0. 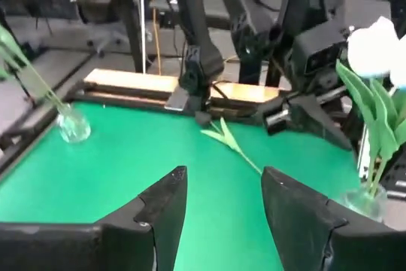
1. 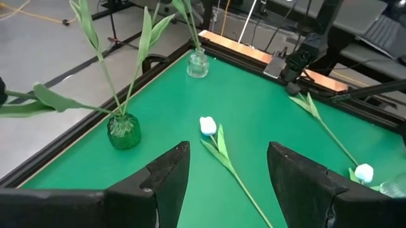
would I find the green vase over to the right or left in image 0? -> Right
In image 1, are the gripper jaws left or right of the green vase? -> Right
